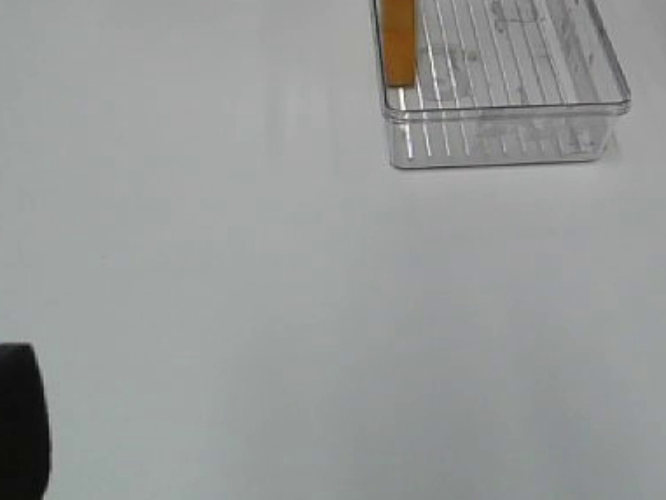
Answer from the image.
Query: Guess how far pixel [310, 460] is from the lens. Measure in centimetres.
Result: 37.5 centimetres.
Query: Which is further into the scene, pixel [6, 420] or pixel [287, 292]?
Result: Pixel [287, 292].
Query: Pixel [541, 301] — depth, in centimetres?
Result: 42.2 centimetres.
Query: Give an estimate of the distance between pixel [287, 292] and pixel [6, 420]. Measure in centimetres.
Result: 31.4 centimetres.
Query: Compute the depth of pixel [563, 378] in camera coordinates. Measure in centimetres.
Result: 39.6 centimetres.
